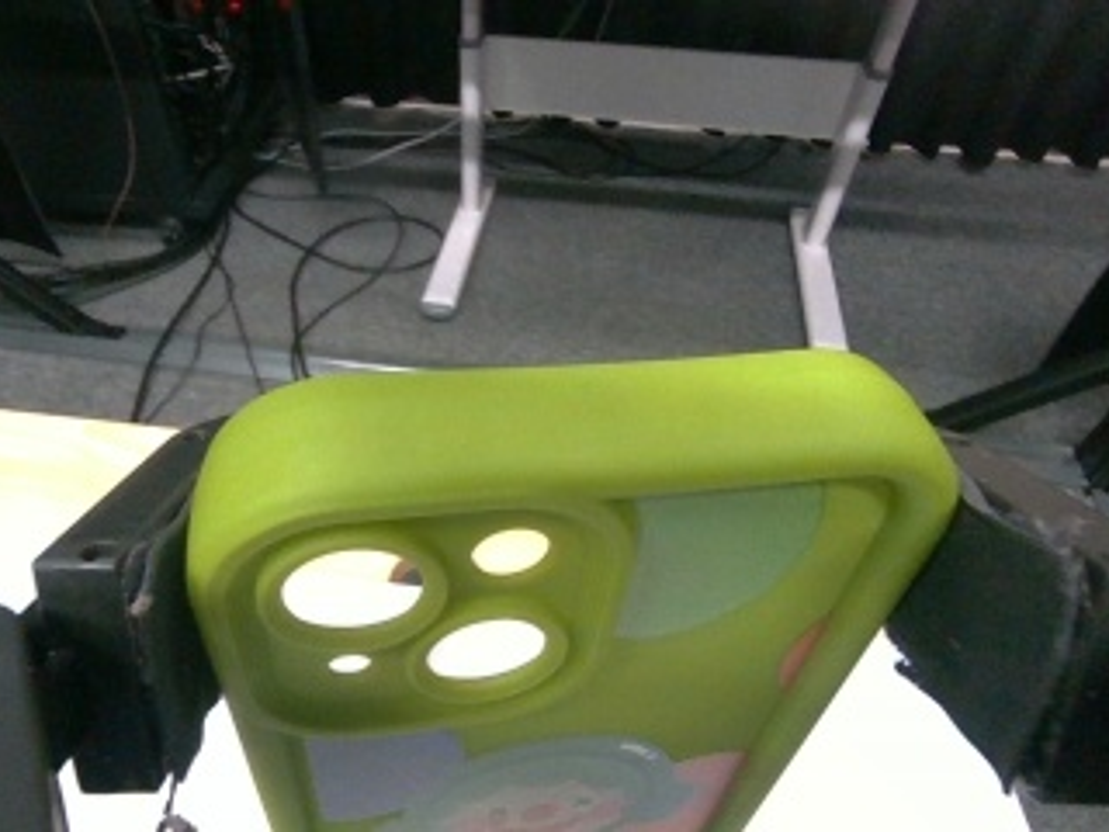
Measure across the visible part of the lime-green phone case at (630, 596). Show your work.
Physical size: about 7.1 cm
Edges: (198, 620), (908, 581)
Size in pixels = sqrt((908 - 198)^2 + (620 - 581)^2) = 711 px
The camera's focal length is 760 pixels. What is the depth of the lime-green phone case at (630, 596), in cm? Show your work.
Distance = focal length * physical size / size in pixels = 760 * 7.1 / 711 = 7.6 cm
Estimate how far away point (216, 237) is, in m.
1.653
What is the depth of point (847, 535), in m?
0.076
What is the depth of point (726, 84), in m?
1.450
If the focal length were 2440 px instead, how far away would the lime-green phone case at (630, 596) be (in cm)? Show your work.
Distance = focal length * physical size / size in pixels = 2440 * 7.1 / 711 = 24.4 cm
